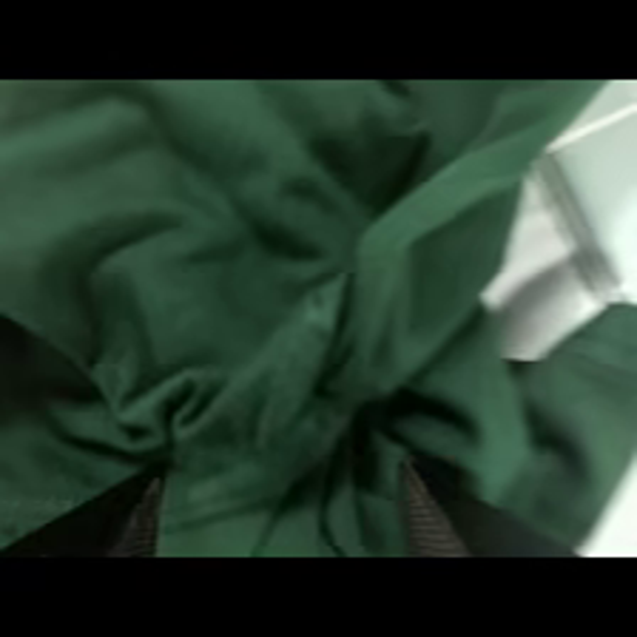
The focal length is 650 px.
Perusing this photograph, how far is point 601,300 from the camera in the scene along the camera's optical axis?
0.21 metres

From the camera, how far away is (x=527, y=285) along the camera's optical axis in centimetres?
21.6

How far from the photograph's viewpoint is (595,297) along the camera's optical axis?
21.2 cm

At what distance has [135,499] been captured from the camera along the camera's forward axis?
0.17m

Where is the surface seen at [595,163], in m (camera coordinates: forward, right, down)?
(0.210, 0.102, -0.061)

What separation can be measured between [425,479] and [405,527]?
2.2 centimetres

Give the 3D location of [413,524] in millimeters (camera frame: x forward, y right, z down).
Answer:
(181, 38, 47)

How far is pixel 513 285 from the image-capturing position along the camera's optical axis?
0.22 meters

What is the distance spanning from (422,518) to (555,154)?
127 mm

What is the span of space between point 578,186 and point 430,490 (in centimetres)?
11.5

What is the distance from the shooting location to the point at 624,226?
0.688 feet

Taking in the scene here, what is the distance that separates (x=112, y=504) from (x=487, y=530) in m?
0.09

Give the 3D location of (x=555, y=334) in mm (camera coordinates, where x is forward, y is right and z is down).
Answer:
(215, 92, -7)

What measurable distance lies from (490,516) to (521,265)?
0.10 meters

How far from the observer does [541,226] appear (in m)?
0.21

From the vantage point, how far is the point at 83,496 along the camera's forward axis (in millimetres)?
205

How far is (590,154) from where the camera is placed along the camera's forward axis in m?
0.21
